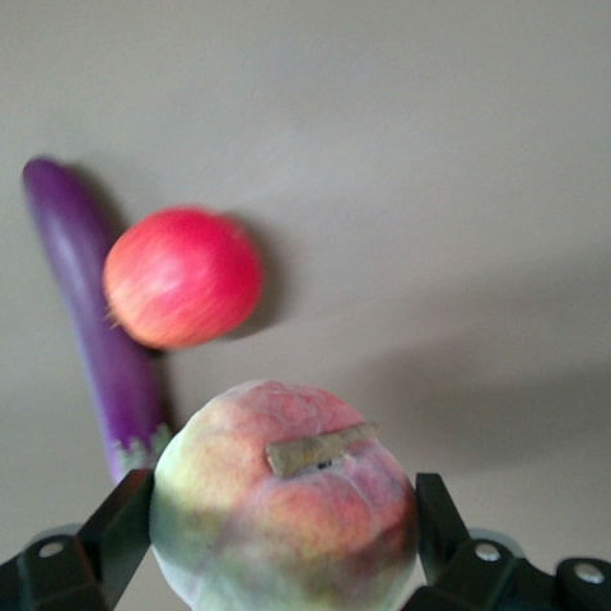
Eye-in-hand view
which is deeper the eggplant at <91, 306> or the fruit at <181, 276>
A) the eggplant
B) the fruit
A)
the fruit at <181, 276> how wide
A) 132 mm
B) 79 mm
B)
